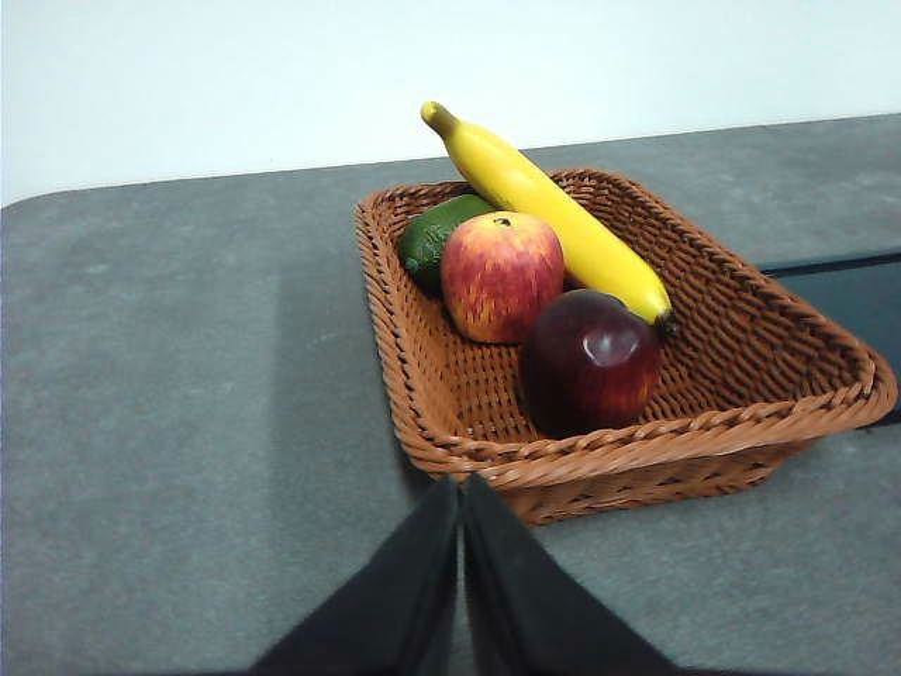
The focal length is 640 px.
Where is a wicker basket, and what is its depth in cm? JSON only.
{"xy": [423, 407], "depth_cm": 23.9}
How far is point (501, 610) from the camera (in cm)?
7.9
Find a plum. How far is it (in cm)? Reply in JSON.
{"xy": [589, 361], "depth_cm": 26.6}
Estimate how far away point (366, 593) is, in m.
0.081
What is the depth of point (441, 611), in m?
0.097
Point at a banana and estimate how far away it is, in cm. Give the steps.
Location: (563, 217)
Edges: (423, 104), (661, 316)
Apparent span = sqrt((661 - 423)^2 + (316 - 104)^2) = 319 px
Physical span: about 18.9 cm
Distance = focal length * physical span / apparent span = 640 * 18.9 / 319 = 37.9 cm
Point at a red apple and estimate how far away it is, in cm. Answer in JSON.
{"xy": [501, 276], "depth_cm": 33.1}
